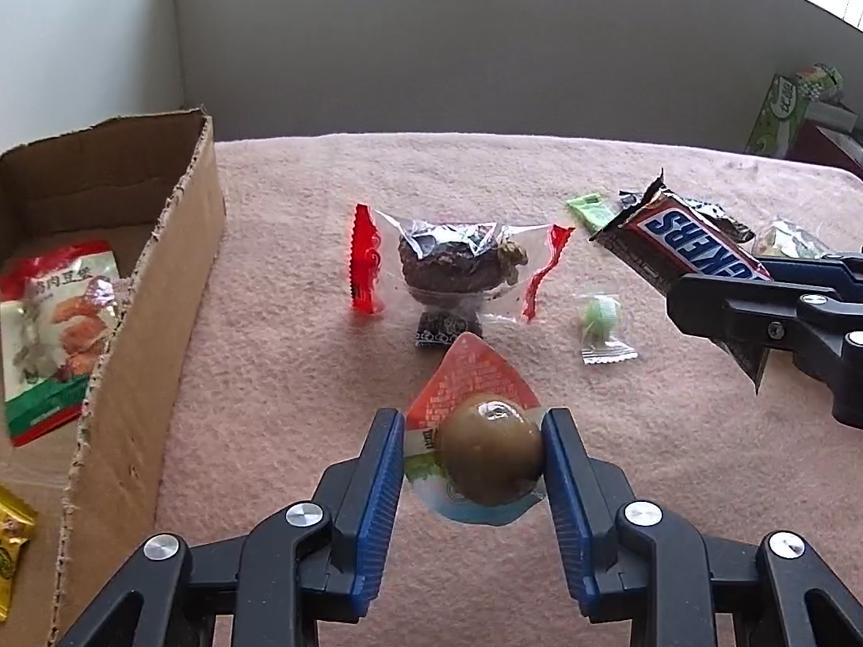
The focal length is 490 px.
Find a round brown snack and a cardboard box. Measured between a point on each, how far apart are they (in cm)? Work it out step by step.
Round brown snack: at (489, 447), depth ≈ 10.8 cm
Cardboard box: at (136, 182), depth ≈ 21.7 cm
Gap across the image ≈ 21.3 cm
Depth gap = 21.7 - 10.8 = 10.9 cm
Straight-line distance = √(gap across the image² + depth gap²) = √(21.3² + 10.9²) = 23.9 cm
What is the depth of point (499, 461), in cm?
10.7
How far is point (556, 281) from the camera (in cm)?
24.1
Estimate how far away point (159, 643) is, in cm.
4.3
